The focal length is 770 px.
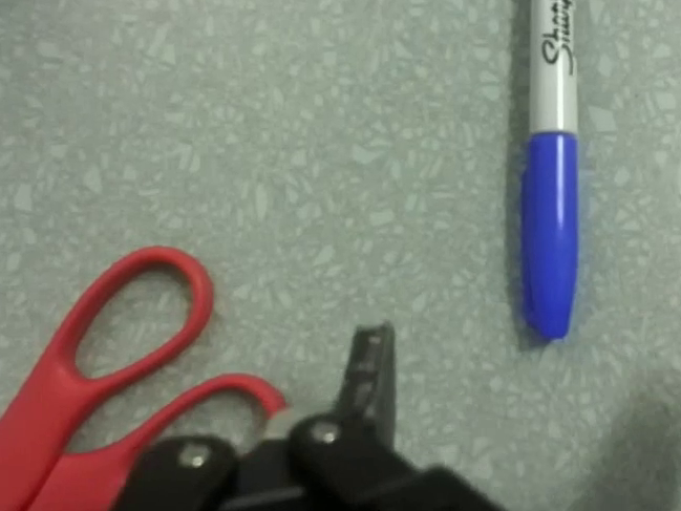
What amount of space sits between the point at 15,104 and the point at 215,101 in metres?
0.060

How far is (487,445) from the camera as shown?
7.51 inches

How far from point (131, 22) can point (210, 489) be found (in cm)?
16.1

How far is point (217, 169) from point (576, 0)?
0.349ft

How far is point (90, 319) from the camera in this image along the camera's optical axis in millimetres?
216

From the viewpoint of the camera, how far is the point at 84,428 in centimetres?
21.6

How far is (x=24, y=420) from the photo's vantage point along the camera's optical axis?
212mm

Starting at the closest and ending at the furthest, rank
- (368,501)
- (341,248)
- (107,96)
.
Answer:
1. (368,501)
2. (341,248)
3. (107,96)

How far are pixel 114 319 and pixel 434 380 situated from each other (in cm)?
8.9

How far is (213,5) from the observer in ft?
0.727

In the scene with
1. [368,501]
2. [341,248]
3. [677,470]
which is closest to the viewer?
[368,501]

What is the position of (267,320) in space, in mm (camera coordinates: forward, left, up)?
(208, 19, -17)

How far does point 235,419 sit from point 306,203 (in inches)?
2.37

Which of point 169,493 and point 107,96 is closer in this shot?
point 169,493

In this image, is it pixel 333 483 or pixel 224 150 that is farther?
pixel 224 150

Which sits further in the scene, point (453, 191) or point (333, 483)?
point (453, 191)

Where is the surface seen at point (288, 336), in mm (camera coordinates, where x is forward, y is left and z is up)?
(206, 13, -21)

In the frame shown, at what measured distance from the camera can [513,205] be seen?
195mm

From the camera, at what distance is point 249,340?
0.685 ft

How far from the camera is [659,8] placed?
0.627ft

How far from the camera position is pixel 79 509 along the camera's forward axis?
0.209 meters

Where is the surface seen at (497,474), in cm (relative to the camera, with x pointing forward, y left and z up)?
(18.9, -3.9, -5.5)
